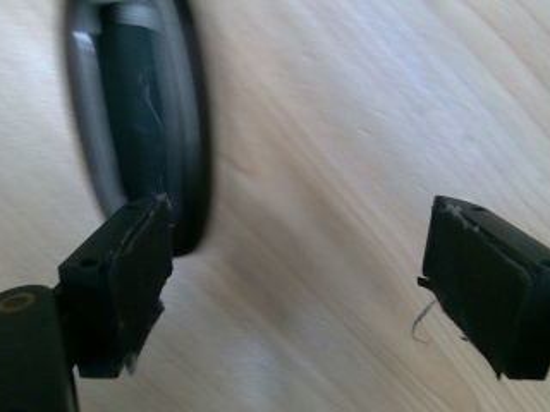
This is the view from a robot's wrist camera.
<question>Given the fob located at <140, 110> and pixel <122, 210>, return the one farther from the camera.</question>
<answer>The fob located at <140, 110></answer>
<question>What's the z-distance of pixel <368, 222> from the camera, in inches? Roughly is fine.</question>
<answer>5 in</answer>
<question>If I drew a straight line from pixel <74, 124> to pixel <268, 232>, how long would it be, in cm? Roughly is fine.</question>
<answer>7 cm</answer>
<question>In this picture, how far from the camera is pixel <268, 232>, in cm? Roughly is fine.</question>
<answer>13 cm</answer>
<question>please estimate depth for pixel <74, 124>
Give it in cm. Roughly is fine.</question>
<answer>12 cm</answer>
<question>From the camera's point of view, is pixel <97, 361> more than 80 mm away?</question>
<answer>No</answer>
